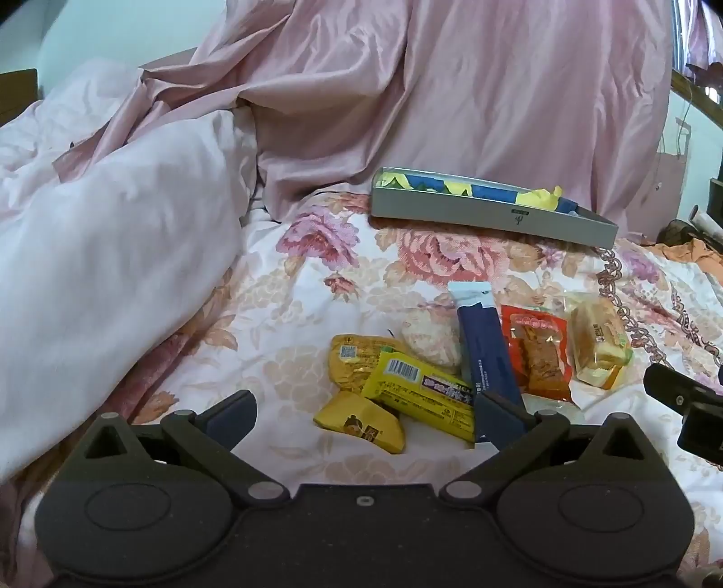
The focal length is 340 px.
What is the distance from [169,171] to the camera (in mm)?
241

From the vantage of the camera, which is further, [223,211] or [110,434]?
[223,211]

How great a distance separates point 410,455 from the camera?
20.5cm

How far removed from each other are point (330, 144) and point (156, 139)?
32.9 cm

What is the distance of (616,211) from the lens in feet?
2.229

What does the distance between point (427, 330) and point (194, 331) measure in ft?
0.706

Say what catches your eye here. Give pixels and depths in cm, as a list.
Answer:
- pink sheet [452, 91]: 57.9 cm
- wrapped cake slice [596, 343]: 27.1 cm
- floral bedspread [316, 271]: 38.8 cm
- grey tray [488, 212]: 37.6 cm
- red packet [540, 357]: 26.5 cm
- white quilt [113, 271]: 17.8 cm

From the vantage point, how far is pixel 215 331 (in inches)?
11.80

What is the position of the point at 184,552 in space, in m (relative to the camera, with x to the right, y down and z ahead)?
(-0.029, 0.039, 0.038)

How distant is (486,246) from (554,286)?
116mm

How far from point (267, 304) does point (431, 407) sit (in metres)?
0.214

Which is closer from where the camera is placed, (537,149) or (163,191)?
(163,191)

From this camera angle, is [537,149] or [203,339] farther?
[537,149]

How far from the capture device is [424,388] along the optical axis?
246 millimetres

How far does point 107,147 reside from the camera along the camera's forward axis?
0.287 metres

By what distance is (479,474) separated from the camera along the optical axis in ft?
0.210

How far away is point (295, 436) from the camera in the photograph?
0.215 metres

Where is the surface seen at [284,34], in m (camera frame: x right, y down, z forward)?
(-0.142, -0.491, 0.437)
